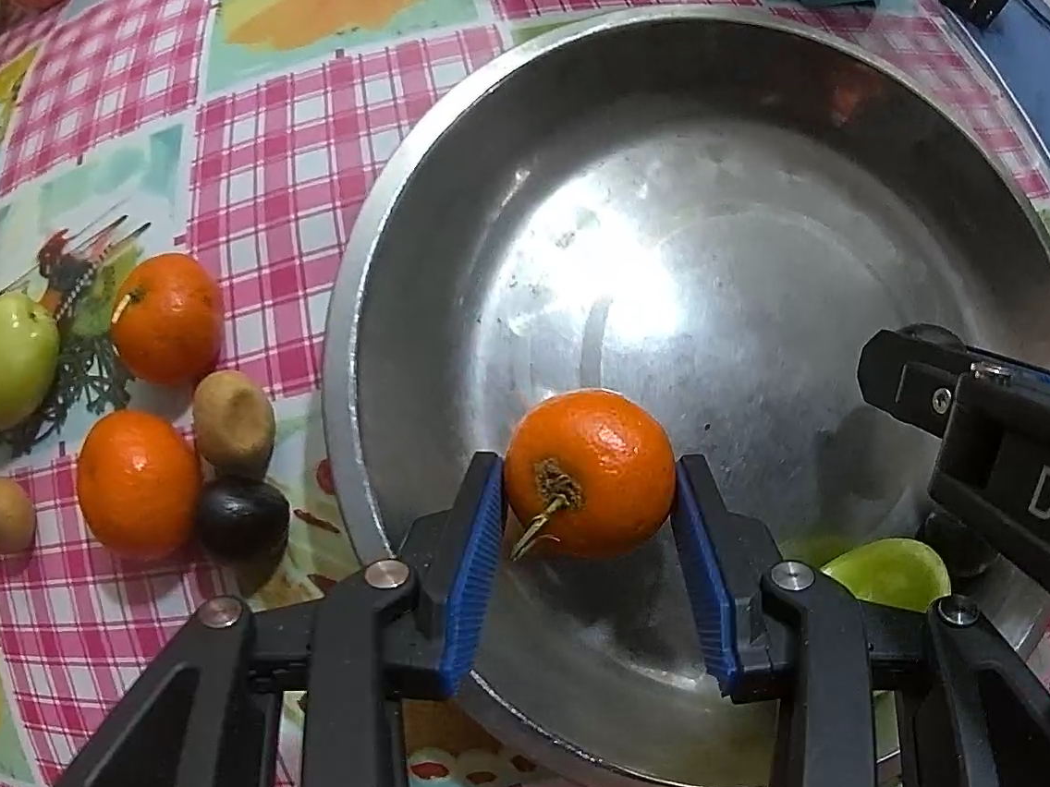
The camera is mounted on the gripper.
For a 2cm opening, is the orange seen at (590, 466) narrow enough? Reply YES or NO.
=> NO
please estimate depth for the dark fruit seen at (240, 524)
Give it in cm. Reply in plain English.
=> The range from the camera to the dark fruit seen at (240, 524) is 11.2cm.
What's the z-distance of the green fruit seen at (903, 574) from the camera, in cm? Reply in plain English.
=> The distance between the lens and the green fruit seen at (903, 574) is 11.4cm.
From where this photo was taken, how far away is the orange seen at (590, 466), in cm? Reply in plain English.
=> The orange seen at (590, 466) has a depth from the camera of 10.3cm.
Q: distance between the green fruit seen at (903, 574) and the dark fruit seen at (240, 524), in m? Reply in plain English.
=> In the real scene, the green fruit seen at (903, 574) and the dark fruit seen at (240, 524) are separated by 0.162m, point to point.
